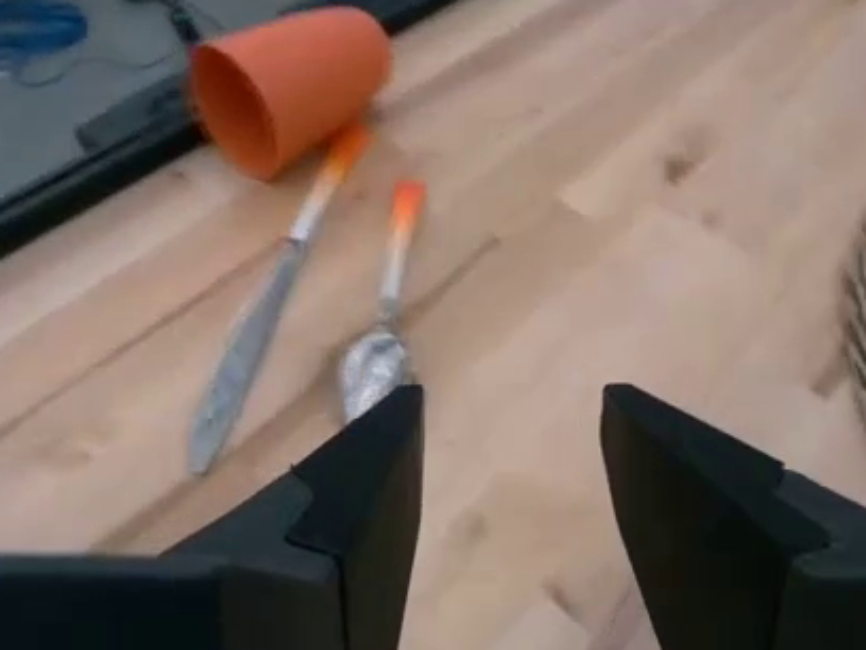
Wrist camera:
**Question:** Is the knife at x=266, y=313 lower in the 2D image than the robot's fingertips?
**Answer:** No.

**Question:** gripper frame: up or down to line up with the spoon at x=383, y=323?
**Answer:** Down.

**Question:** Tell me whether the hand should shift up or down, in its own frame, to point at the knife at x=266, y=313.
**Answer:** Down.

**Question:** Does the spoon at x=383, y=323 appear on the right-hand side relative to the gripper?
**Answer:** No.

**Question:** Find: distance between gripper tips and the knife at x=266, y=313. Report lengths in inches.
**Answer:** About 10.2 inches.

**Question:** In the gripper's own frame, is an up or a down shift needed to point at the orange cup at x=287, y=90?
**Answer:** Up.

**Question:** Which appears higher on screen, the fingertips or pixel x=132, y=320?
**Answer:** Pixel x=132, y=320.

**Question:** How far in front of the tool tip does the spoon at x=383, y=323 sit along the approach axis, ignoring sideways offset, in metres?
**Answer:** About 0.223 metres.

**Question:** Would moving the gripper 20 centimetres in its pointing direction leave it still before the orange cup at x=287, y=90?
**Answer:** Yes.

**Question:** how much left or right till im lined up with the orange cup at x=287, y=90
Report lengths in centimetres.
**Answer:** Left 9.8 centimetres.

